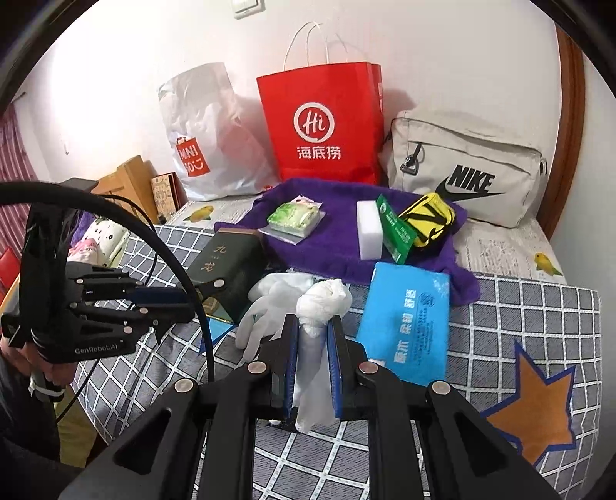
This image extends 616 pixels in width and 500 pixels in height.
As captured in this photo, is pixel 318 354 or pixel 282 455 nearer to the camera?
pixel 318 354

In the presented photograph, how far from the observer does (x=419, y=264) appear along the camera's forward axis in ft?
1.030

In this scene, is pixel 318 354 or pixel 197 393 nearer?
pixel 197 393

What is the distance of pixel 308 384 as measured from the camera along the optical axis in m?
0.102

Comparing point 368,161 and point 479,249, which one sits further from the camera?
point 368,161

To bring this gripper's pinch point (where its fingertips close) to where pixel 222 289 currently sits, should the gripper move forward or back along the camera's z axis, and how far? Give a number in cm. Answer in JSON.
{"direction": "forward", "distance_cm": 7.9}

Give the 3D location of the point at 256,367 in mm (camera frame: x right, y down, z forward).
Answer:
(-19, 36, 74)

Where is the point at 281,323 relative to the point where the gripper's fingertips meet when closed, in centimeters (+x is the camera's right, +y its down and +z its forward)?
(-3.4, 3.0, 12.0)

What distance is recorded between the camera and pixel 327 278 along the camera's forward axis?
1.073 feet

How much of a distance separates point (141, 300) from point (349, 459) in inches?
9.40

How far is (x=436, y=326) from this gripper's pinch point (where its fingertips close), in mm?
128

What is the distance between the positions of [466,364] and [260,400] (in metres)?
0.243

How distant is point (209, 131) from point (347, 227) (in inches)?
13.52

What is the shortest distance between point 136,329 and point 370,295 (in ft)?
0.691

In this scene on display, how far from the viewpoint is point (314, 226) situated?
0.396 m

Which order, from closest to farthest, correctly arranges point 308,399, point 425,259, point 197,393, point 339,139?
1. point 197,393
2. point 308,399
3. point 425,259
4. point 339,139

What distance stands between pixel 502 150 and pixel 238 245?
1.623 ft

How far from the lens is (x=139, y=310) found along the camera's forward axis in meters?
0.144

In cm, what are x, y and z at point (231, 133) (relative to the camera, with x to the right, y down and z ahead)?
(-17.3, -27.3, 43.3)

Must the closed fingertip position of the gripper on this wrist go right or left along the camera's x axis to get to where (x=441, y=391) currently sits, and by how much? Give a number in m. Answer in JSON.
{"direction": "right", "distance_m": 0.040}

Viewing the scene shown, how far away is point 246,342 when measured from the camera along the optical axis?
25.5cm

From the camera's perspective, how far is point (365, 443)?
0.560 feet

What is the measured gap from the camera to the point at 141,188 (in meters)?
0.797

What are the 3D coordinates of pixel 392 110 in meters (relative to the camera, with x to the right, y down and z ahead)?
(0.185, -0.352, 0.450)

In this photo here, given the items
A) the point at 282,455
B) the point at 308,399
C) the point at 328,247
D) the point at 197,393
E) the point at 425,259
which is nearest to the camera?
the point at 197,393

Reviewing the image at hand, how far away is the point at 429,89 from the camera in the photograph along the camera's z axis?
379 mm

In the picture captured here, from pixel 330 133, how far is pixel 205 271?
334 millimetres
